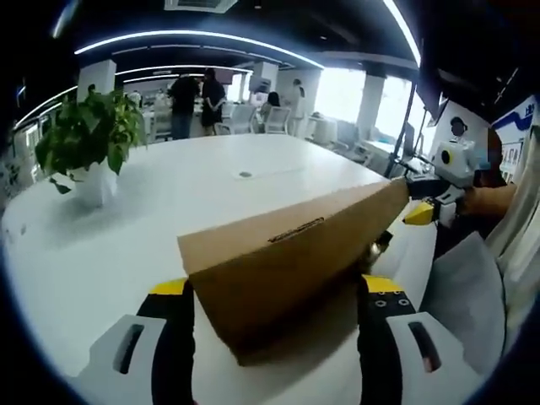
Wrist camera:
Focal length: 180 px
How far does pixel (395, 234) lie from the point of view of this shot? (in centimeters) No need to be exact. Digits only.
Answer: 41
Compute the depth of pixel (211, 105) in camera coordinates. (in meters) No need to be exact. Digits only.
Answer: 2.33
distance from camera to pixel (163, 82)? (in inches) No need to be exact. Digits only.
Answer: 162
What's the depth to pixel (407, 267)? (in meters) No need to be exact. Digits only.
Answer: 0.31
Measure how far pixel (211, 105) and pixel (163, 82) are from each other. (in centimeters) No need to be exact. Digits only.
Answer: 422
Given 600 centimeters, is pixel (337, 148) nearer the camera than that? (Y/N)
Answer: Y.
